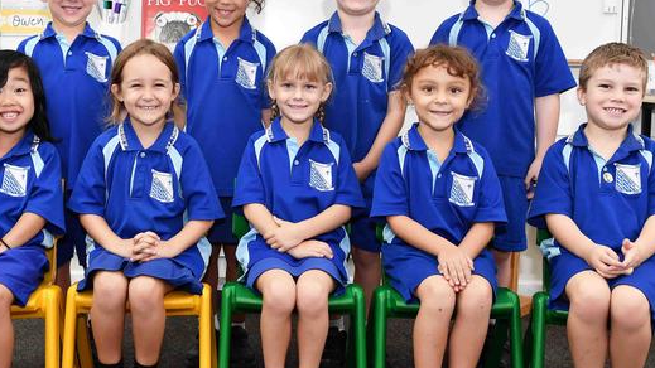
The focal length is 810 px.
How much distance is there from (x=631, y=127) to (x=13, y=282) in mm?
1650

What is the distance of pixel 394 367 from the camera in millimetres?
2522

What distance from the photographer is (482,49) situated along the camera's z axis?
7.60 ft

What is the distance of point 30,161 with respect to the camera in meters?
2.12

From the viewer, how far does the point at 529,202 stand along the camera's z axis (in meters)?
2.39

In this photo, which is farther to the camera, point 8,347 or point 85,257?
point 85,257

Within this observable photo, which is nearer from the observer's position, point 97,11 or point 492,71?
point 492,71

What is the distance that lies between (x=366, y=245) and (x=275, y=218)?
42 cm

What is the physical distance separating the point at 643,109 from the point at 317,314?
5.91 feet

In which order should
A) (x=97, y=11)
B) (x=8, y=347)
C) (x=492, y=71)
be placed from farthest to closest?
1. (x=97, y=11)
2. (x=492, y=71)
3. (x=8, y=347)

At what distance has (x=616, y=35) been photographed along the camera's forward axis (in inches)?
123

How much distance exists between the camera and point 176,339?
9.07 feet

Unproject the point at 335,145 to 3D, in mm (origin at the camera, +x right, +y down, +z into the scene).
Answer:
(20, -104, 2185)

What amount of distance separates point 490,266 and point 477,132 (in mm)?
435

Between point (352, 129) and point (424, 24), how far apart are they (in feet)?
3.07

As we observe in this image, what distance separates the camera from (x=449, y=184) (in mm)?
2087

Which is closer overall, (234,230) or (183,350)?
(234,230)

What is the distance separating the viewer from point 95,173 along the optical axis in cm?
209

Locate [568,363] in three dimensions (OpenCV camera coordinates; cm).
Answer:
(77, 57, 260)

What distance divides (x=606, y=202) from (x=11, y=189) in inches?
60.0

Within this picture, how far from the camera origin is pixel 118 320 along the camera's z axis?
6.40 ft

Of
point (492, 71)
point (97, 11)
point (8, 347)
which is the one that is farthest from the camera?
point (97, 11)

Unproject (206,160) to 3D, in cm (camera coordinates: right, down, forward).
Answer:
(-36, -7, 238)
